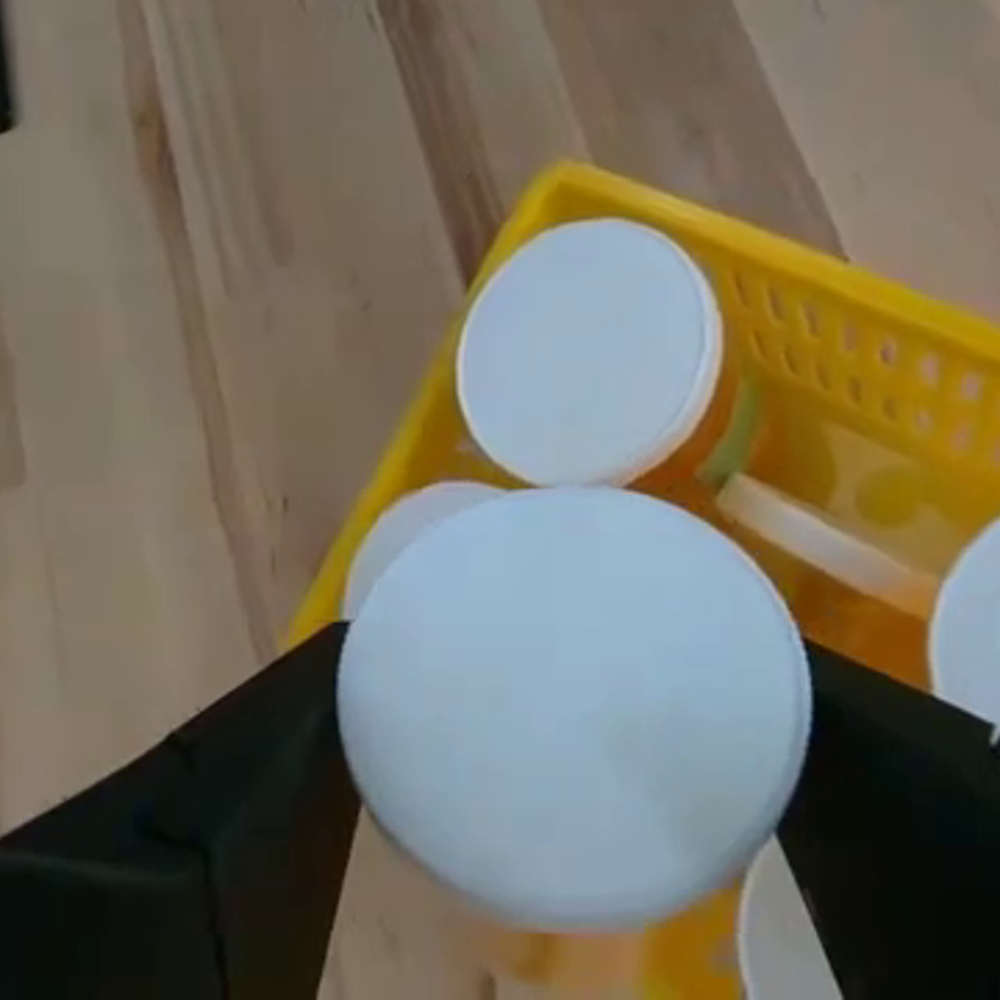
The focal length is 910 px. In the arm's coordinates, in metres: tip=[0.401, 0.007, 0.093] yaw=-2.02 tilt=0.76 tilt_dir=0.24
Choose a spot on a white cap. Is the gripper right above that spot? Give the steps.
White cap: pixel (573, 695)
Spot straight below the gripper: (570, 655)
Error right in the picture ≈ 0.012 m
Error up in the picture ≈ -0.004 m
Picture right, in the arm's axes = (cos(yaw), sin(yaw)) = (cos(-2.02), sin(-2.02)) = (-0.434, -0.901)
Picture up, in the arm's axes = (-sin(yaw), cos(yaw)) = (0.901, -0.434)
Move = error right × picture right + error up × picture up = 0.012 × (-0.434, -0.901) + (-0.004) × (0.901, -0.434) = (-0.009, -0.009) m
New position = tip + move = (0.401, 0.007) + (-0.009, -0.009) = (0.392, -0.002) m
Length of the move = √((-0.009)² + (-0.009)²) = 0.013 m
Lined up (within 0.02 m)? 0.013 < 0.02, so yes
